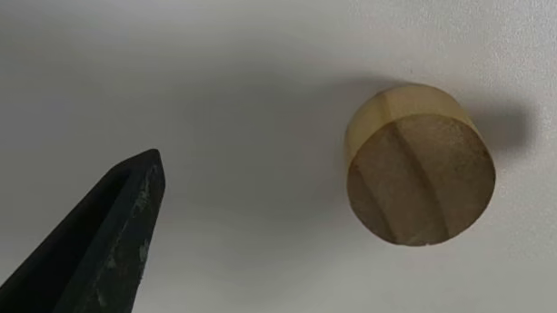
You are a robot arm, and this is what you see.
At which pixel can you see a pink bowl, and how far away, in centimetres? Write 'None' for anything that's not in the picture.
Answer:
None
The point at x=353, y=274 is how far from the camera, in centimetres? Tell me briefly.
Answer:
Its depth is about 15.9 cm.
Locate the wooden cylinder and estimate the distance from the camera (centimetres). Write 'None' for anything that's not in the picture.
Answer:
x=419, y=164, 12.4 cm
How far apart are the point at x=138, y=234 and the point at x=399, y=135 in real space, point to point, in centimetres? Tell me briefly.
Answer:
Roughly 5.5 cm.
